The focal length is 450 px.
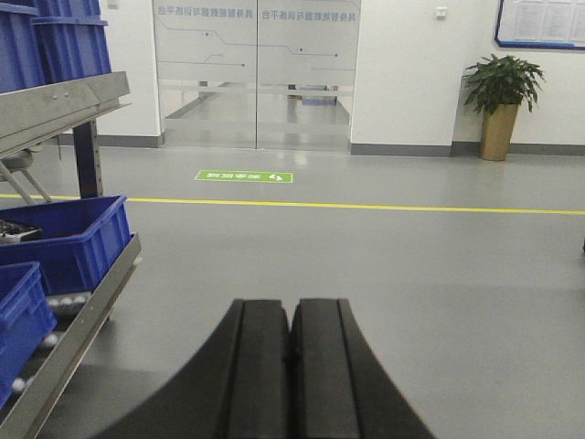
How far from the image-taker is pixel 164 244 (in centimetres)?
230.6

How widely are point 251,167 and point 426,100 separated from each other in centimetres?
176.5

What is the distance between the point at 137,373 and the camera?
1.43 metres

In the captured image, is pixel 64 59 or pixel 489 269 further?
pixel 489 269

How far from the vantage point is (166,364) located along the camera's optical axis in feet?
4.82

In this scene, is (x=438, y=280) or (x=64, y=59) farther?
(x=438, y=280)

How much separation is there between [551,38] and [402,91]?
1.46 metres

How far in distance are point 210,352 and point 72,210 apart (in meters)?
1.43

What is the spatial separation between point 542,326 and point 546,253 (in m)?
0.71

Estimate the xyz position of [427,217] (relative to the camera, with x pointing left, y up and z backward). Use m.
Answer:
(-0.874, -0.112, -2.732)

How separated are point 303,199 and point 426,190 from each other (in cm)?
91.9

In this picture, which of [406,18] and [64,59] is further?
[406,18]

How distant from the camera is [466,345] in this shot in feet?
5.26

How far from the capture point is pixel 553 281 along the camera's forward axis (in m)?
2.04

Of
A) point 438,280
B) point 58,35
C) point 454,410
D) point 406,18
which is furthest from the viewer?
point 406,18

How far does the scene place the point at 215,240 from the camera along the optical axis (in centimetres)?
235.1

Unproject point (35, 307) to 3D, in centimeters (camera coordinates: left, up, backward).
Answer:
(54.3, -23.8, -98.4)

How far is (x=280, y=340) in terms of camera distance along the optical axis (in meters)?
0.11

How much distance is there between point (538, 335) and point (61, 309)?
1.60m

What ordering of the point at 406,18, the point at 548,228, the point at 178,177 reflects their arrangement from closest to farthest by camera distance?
1. the point at 548,228
2. the point at 178,177
3. the point at 406,18

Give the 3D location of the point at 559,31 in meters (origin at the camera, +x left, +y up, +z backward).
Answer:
(-2.531, 1.533, -4.120)

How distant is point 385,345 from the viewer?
62.72 inches

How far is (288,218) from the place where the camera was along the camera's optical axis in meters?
2.66
